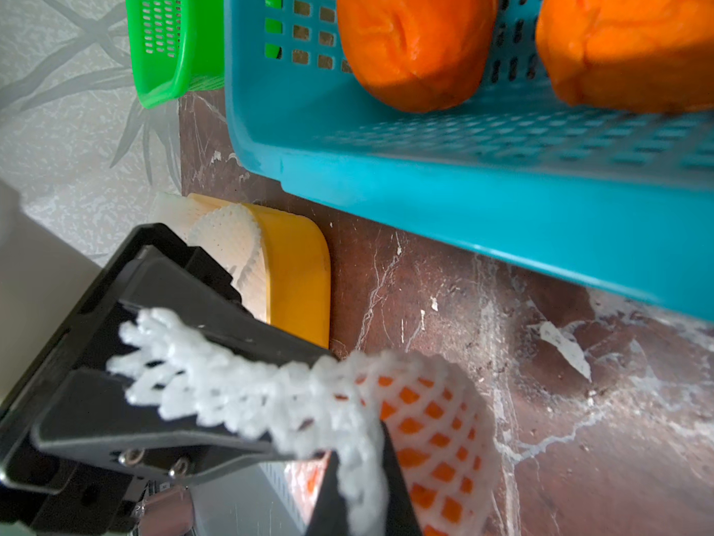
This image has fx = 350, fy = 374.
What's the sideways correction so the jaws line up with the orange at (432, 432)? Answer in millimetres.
20 mm to the right
